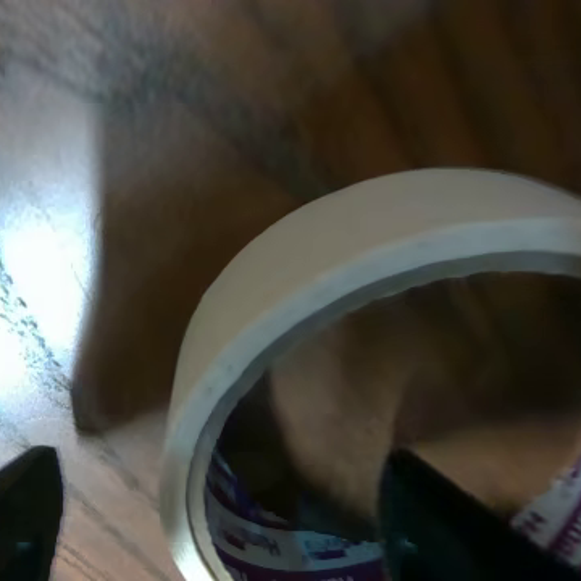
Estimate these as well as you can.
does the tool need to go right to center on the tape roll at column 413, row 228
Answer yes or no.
yes
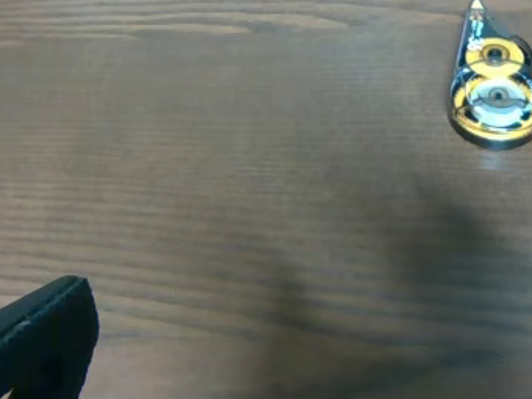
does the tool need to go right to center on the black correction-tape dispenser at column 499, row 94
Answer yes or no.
yes
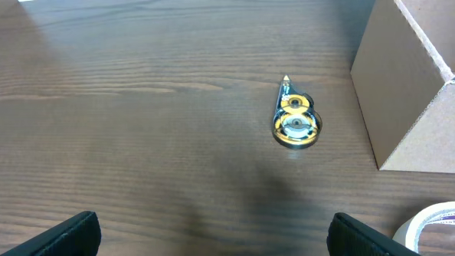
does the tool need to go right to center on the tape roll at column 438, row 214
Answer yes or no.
yes
